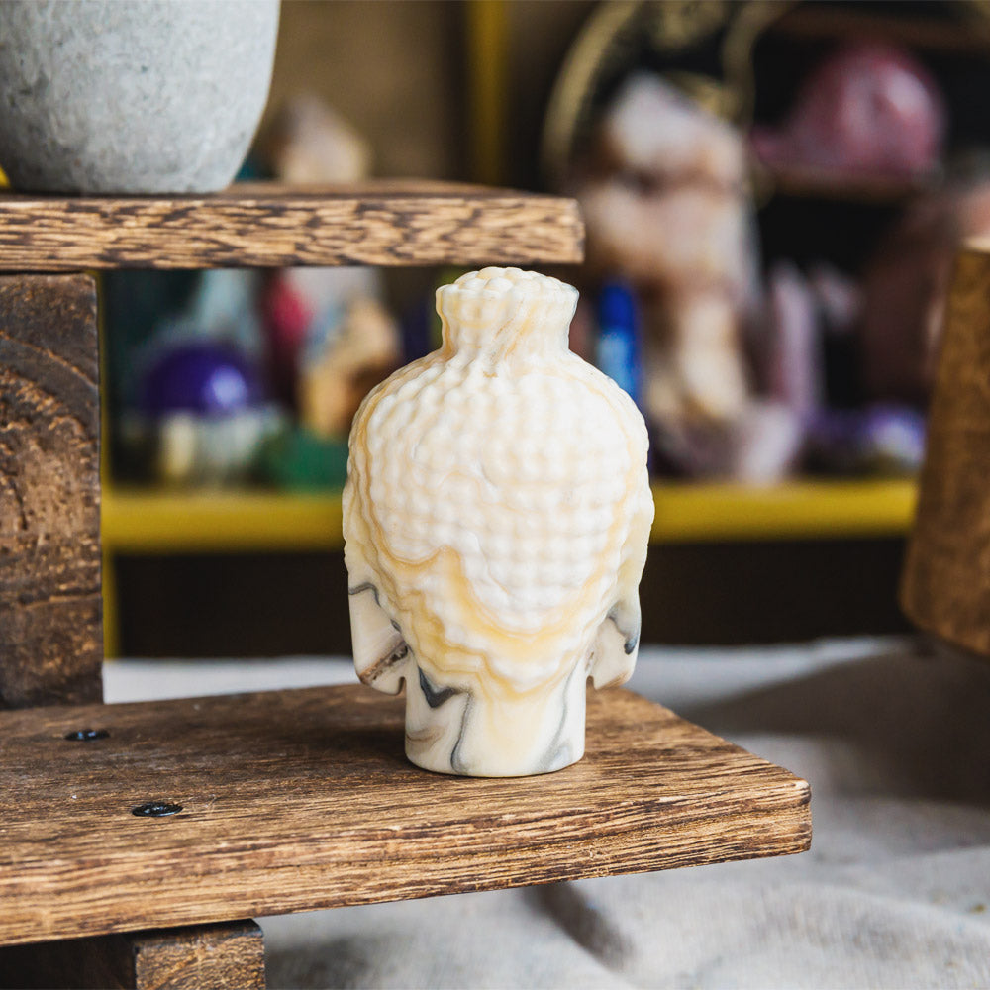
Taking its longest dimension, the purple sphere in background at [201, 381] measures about 0.05 meters.
